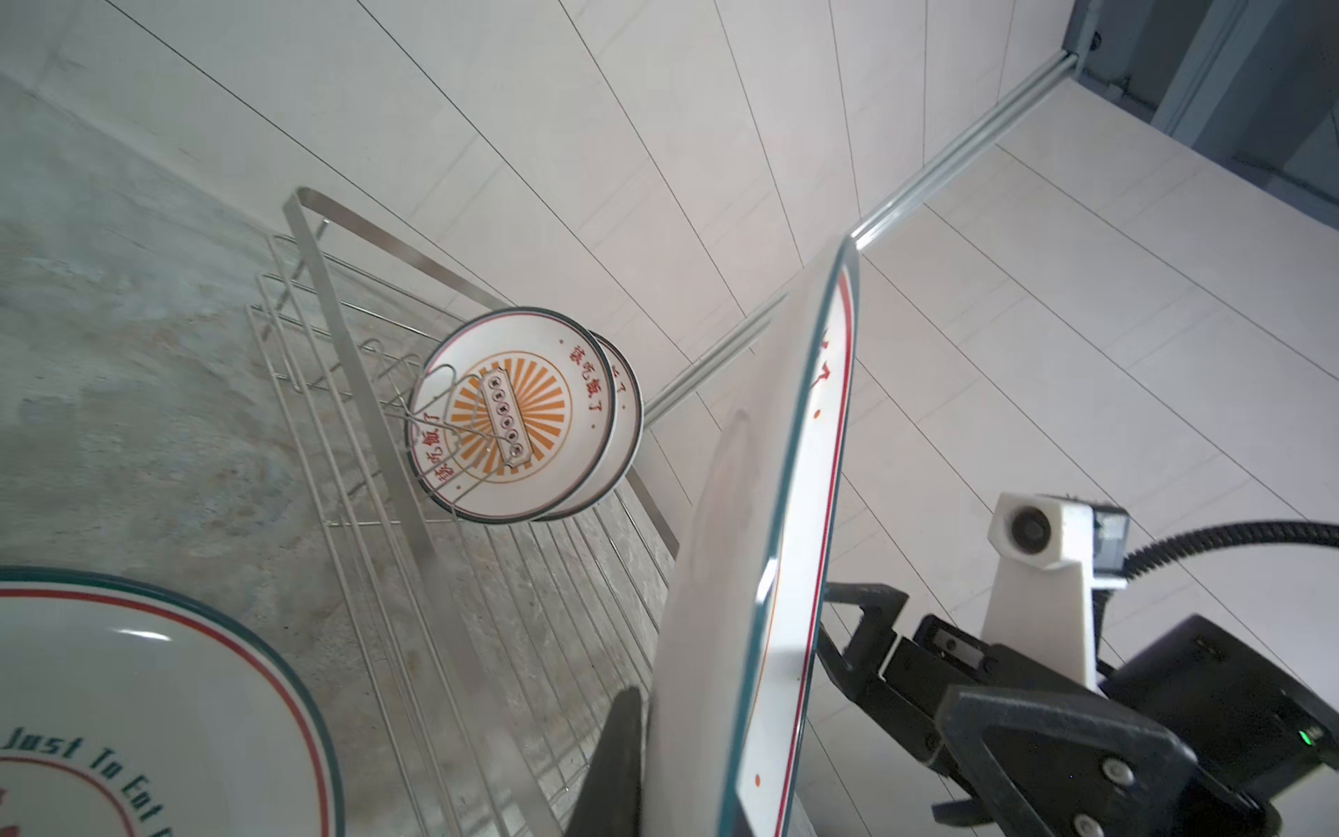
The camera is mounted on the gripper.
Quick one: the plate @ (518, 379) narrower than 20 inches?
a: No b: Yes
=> b
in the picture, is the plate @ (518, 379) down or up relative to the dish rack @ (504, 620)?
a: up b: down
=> a
